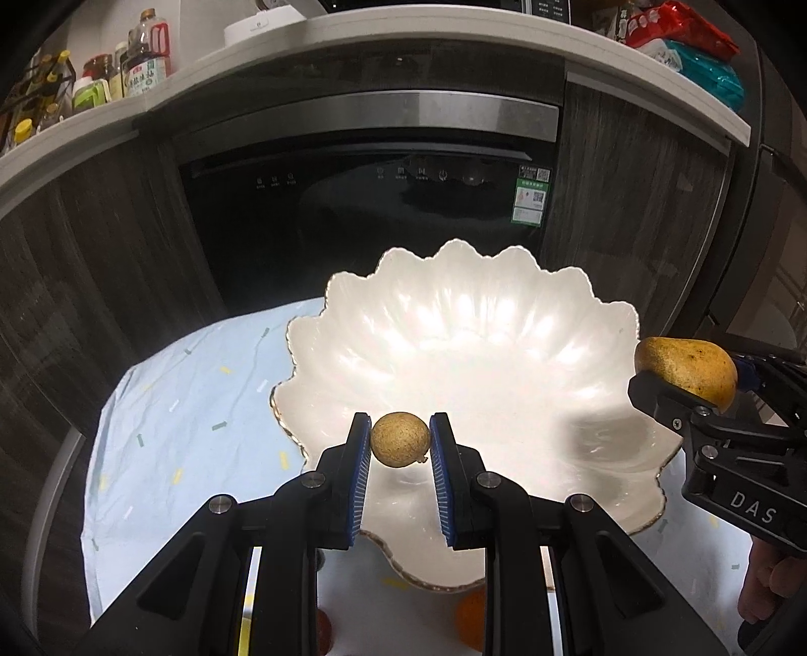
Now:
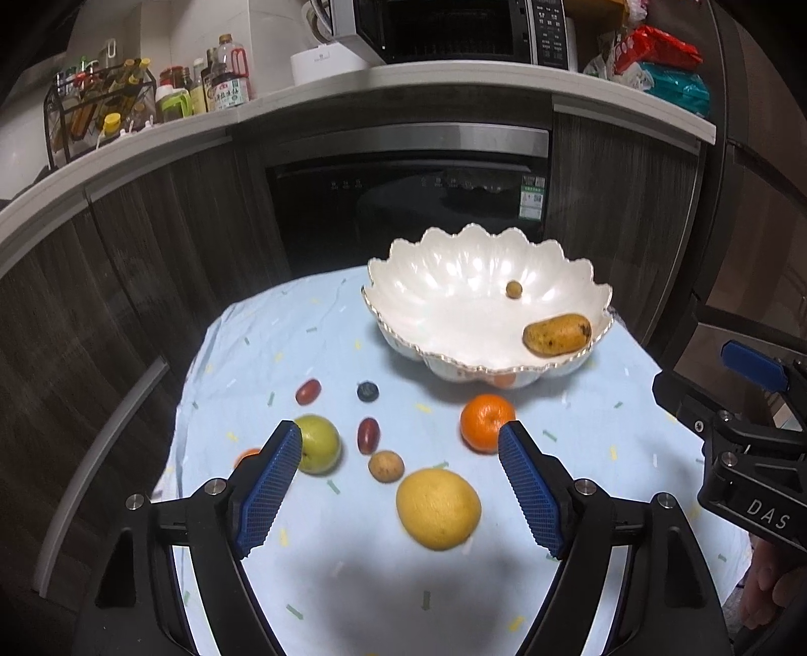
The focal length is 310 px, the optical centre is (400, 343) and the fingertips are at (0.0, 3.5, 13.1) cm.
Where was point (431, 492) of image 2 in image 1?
out of view
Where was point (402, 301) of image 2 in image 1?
[350, 382]
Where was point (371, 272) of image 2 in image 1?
[291, 344]
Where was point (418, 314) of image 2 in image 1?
[378, 398]
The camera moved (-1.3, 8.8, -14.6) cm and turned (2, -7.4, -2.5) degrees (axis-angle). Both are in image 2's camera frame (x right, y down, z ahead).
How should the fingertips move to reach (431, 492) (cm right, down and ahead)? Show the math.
In image 1: out of view, so can't triangulate
Estimated depth ≈ 17.7 cm
Right of the camera ≈ 2.0 cm
Down from the camera ≈ 9.3 cm
From the fingertips = (right, down, depth) - fingertips = (2.0, 9.3, 17.7) - (0.0, 3.5, 13.1) = (2.0, 5.8, 4.6) cm
Is that point where the fingertips would close? no
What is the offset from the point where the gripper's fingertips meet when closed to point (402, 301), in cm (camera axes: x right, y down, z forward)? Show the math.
In image 1: (350, 382)
Lens distortion: small
With the camera's turn undone = (350, 382) rotated by (-2, 7.4, 2.5) degrees = (388, 391)
Disparity in y = 391 - 301 = 90 px
Pixels from centre = 391 - 343 = 48 px
Depth = (focal length * move down - pixels from centre * move ahead) / disparity = (310 * 8.8 - 48 * (-14.6)) / 90 = (2728 - (-700.8)) / 90 = 3428.8 / 90 = 38.1 cm
Right of the camera = (x - centre x) * depth / focal length = (402 - 400) * 38.1 / 310 = 0.2 cm
Down from the camera = (y - centre y) * depth / focal length = (301 - 343) * 38.1 / 310 = -5.2 cm
From the fingertips = (right, down, depth) - fingertips = (0.2, -5.2, 38.1) - (0.0, 3.5, 13.1) = (0.2, -8.7, 25.0) cm
Is that point where the fingertips would close? no
